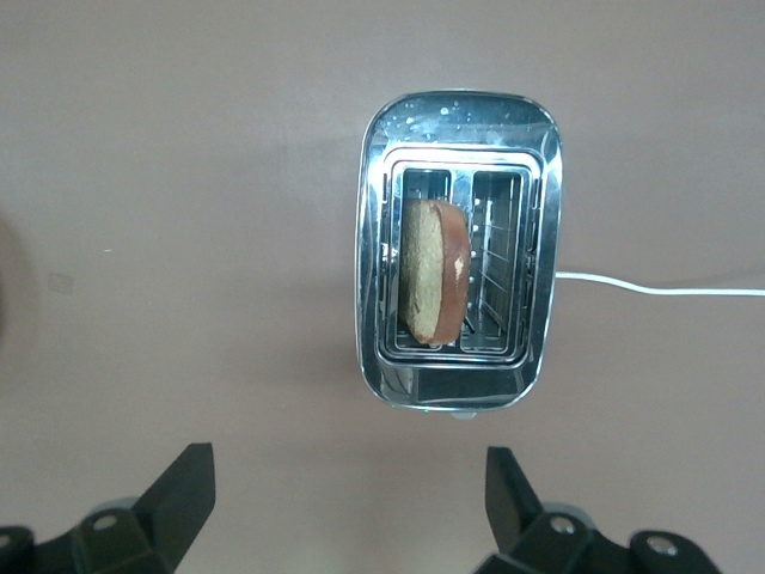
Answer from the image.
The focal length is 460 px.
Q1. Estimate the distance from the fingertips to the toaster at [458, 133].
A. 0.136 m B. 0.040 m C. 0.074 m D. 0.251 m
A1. D

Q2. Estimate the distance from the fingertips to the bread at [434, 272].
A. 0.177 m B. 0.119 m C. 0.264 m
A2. A

